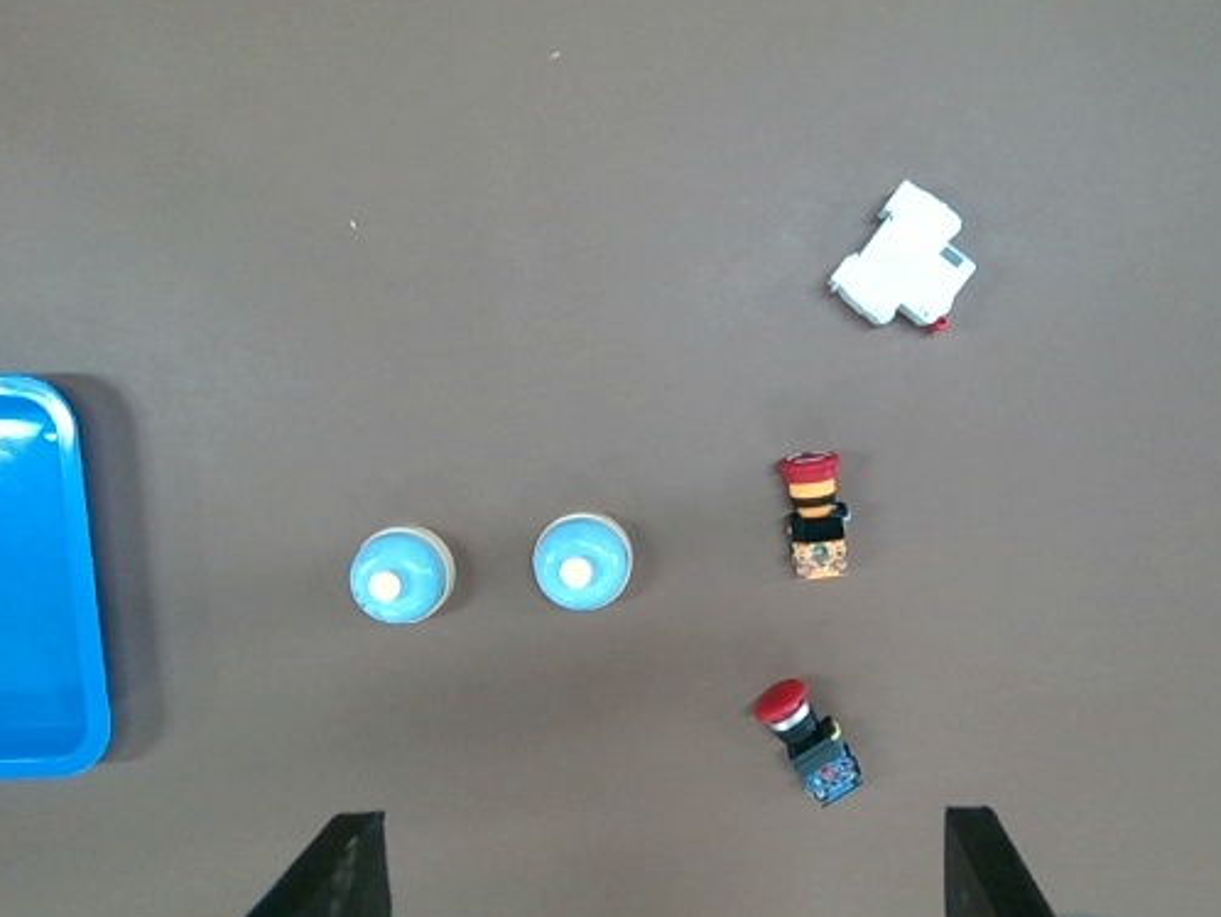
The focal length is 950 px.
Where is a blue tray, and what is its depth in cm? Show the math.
Location: (13, 579)
Edge pixels: (25, 376), (25, 778)
Size in the image = 778 - 376 = 402 px
Actual size ≈ 26.9 cm
Distance from the camera = focal length × actual size / size in the image = 950 × 26.9 / 402 = 63.6 cm
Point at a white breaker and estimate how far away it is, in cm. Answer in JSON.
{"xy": [901, 256], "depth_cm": 56.6}
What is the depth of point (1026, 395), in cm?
60.7
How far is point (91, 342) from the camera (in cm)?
61.4
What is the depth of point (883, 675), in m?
0.632
